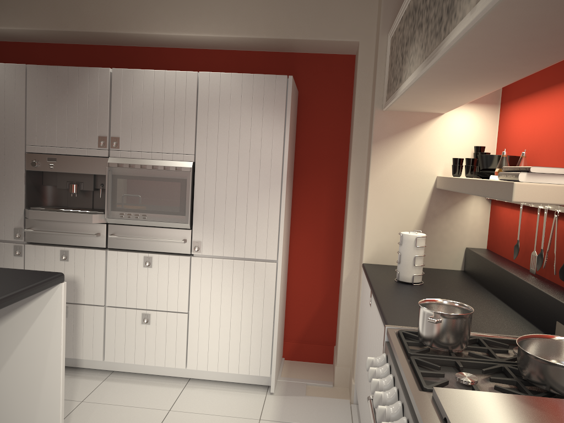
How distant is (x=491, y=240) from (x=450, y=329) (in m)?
1.70

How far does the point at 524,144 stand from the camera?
9.22ft

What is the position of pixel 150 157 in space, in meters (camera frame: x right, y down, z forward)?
(-0.93, -0.36, 3.45)

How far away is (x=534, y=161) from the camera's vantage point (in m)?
2.66

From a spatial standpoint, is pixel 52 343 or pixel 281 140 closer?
pixel 52 343

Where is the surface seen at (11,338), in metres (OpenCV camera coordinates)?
(-1.45, 0.69, 2.61)

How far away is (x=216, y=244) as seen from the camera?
11.4 feet

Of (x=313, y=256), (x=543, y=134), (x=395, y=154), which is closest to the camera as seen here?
(x=543, y=134)

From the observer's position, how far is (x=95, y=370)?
377cm

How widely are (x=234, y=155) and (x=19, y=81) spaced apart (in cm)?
164

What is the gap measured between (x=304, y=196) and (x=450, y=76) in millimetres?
2193

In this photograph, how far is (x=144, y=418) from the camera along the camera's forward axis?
3116mm

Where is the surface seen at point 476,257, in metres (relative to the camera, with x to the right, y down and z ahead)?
(1.23, 0.31, 3.09)

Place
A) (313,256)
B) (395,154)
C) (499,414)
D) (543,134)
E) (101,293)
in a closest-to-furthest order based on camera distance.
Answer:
1. (499,414)
2. (543,134)
3. (395,154)
4. (101,293)
5. (313,256)

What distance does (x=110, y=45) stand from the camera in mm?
4156

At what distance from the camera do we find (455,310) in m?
1.92

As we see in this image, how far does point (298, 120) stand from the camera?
4.07 metres

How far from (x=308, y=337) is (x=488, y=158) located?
2255 mm

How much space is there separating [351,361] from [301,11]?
2654 millimetres

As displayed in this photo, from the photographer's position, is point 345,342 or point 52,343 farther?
point 345,342

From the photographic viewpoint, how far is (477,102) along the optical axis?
3.26m

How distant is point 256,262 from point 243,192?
1.65ft

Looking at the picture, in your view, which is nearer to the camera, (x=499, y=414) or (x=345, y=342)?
(x=499, y=414)
